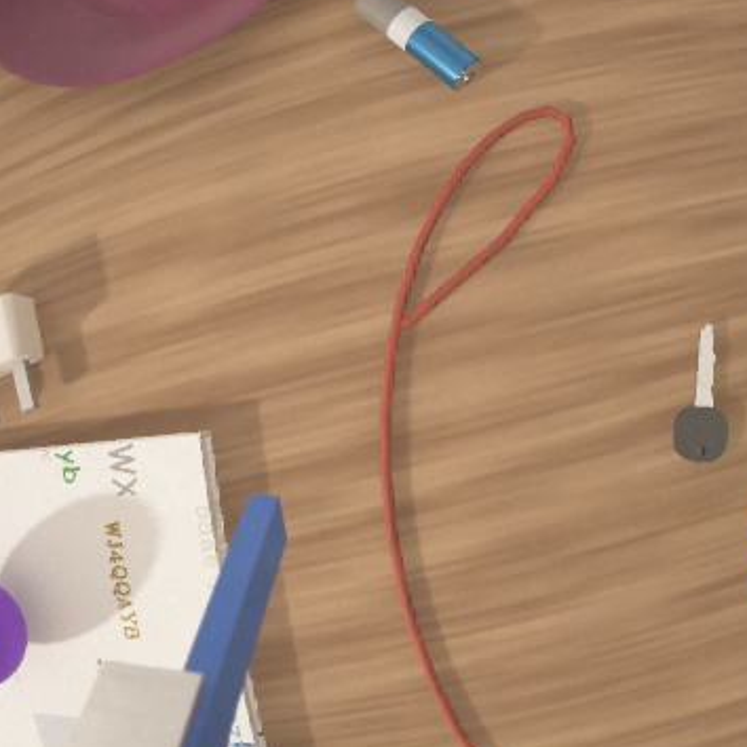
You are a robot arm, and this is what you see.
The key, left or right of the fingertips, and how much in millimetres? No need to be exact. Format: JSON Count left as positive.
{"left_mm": -67}
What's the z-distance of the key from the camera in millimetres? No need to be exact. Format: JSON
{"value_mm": 224}
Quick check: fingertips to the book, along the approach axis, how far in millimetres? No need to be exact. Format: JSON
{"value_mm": 59}
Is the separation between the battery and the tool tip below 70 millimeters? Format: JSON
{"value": false}
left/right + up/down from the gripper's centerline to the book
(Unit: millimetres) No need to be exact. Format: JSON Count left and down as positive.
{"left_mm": 157, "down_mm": 91}
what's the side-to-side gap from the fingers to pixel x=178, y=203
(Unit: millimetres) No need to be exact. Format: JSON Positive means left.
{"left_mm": 117}
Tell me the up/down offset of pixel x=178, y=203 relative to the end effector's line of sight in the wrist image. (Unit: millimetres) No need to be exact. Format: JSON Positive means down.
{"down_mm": -27}
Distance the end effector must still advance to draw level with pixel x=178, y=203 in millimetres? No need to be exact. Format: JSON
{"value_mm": 136}
